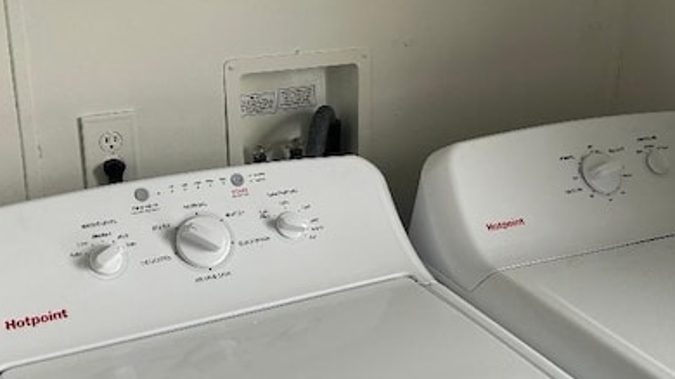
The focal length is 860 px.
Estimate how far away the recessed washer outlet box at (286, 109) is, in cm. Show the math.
Edges: (224, 106), (369, 106)
Real size ≈ 22.2 cm
Size in pixels = 369 − 224 = 145 px
Distance = focal length × real size ÷ size in pixels = 860 × 22.2 ÷ 145 = 131.7 cm
